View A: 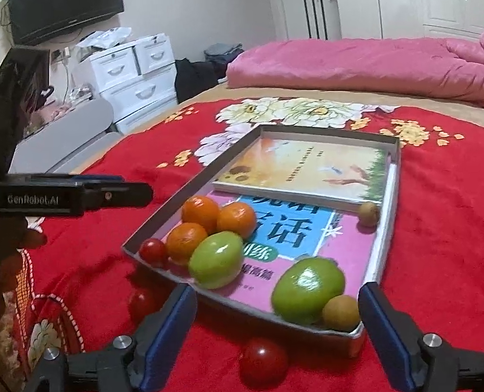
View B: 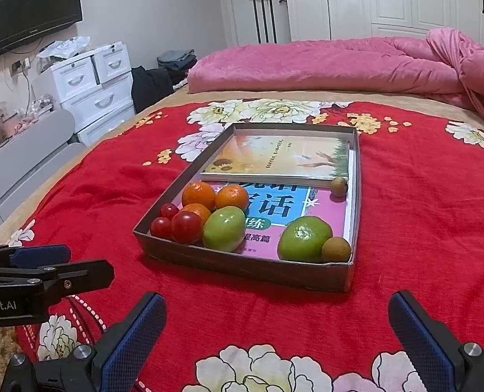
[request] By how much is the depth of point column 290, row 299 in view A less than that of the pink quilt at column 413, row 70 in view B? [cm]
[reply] 44.8 cm
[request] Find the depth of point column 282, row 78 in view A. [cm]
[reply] 75.4 cm
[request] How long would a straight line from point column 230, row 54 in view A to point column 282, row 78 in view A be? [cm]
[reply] 162.6 cm
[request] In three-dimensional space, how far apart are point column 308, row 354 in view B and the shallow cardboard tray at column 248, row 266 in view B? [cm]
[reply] 9.2 cm
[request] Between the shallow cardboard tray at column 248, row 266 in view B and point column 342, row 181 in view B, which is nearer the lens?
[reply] the shallow cardboard tray at column 248, row 266 in view B
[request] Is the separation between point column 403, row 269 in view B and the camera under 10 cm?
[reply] no
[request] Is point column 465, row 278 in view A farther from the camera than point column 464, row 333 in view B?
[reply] yes
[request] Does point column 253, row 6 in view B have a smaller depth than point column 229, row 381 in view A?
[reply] no
